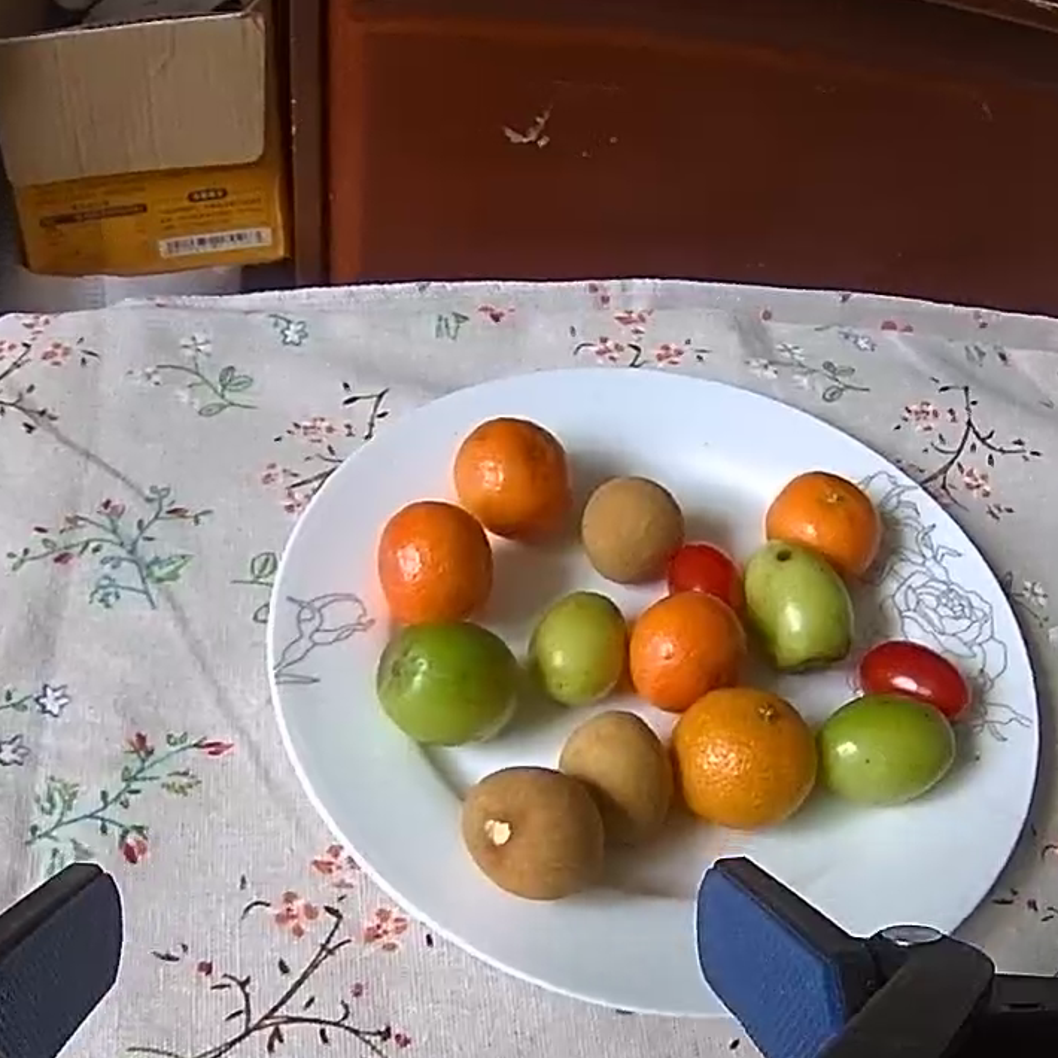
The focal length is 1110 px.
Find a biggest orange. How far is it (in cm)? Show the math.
Pixel: (744, 759)
Edge pixels: (730, 687), (761, 827)
Span in pixels = sqrt((761 - 730)^2 + (827 - 687)^2) = 143 px
True span ≈ 3.3 cm
Distance from the camera = focal length * true span / span in pixels = 1110 * 3.3 / 143 = 25.6 cm
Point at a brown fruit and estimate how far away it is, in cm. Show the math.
Pixel: (532, 833)
Edge pixels: (461, 833), (605, 833)
Span in pixels = 605 - 461 = 144 px
True span ≈ 3.0 cm
Distance from the camera = focal length * true span / span in pixels = 1110 * 3.0 / 144 = 23.1 cm
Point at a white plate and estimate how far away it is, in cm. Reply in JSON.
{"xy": [976, 850], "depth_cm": 24.5}
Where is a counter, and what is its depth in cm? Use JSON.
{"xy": [52, 656], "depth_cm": 28.6}
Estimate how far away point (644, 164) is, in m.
0.346
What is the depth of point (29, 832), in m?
0.253
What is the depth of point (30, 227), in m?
0.498
